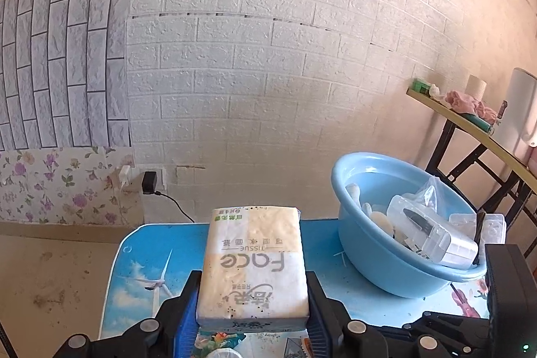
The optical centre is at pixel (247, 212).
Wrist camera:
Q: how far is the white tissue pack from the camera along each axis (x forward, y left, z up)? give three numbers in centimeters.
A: (9.9, -0.1, -3.1)
